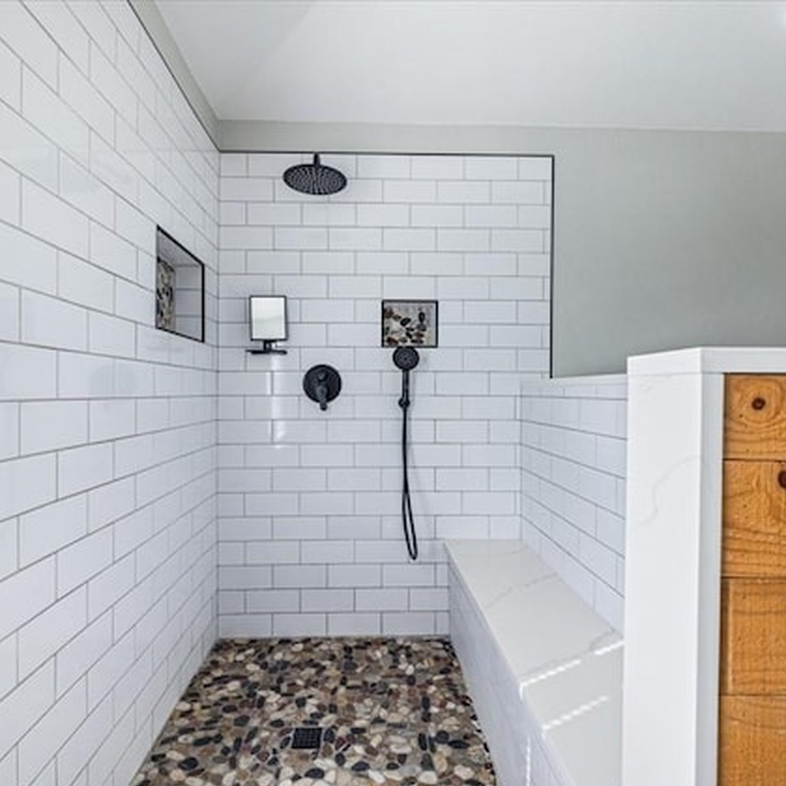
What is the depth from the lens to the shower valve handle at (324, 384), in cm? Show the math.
Edges: (307, 369), (337, 398)
Real span parallel to the image plane ≈ 17.6 cm
Span in the image = √((337 − 307)² + (398 − 369)²) = 42 px
Focal length ≈ 540 px
Depth = focal length × real span ÷ span in the image = 540 × 17.6 ÷ 42 = 226.3 cm
